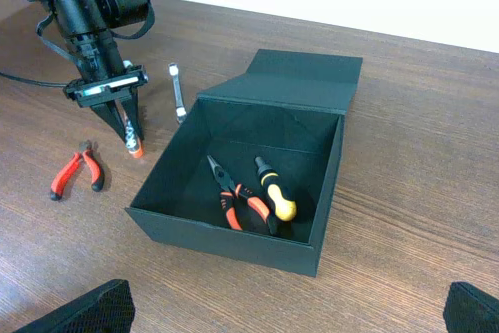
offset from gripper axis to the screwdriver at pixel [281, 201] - 10 millimetres to the left and 115 millimetres down
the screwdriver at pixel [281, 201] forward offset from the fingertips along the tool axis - 270 millimetres
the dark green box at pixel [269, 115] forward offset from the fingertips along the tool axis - 353 millimetres
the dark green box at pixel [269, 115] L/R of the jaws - left
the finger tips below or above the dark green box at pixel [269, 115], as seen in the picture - below
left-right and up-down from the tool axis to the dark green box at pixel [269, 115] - 27 millimetres to the left and 31 millimetres down
